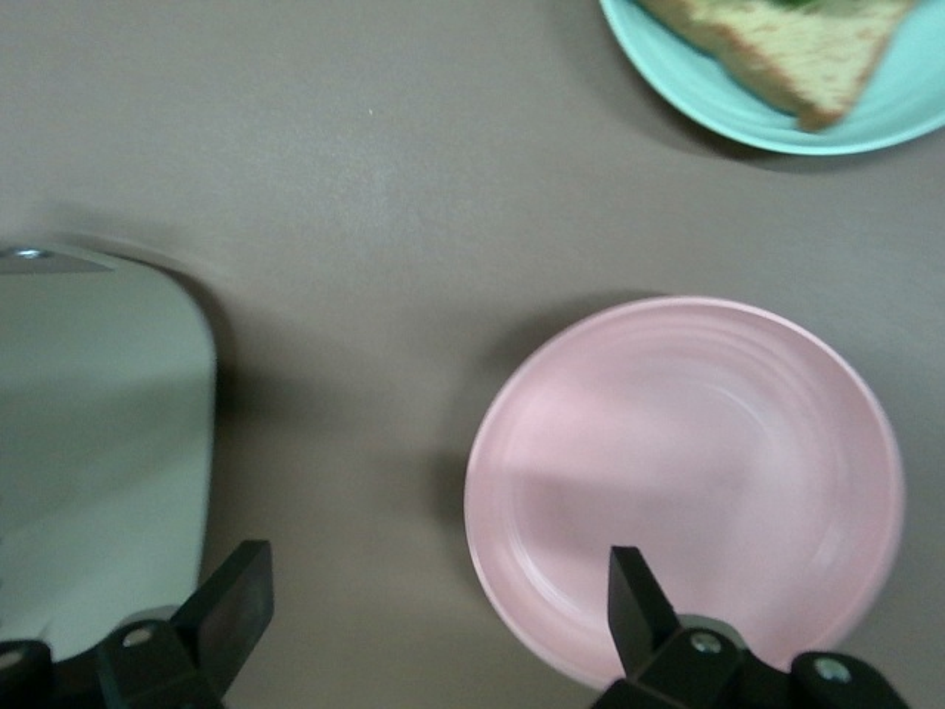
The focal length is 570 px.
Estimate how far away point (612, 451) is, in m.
0.288
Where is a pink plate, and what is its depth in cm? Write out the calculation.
Position in the image: (694, 432)
Endpoints: (466, 510), (900, 462)
Apparent size = √((900 − 466)² + (510 − 462)²) = 437 px
Real size ≈ 20.4 cm
Depth = focal length × real size ÷ apparent size = 570 × 20.4 ÷ 437 = 26.6 cm
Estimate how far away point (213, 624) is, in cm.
11.9
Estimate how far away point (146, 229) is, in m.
0.285
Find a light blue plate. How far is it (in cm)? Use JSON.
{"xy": [901, 107], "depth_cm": 24.3}
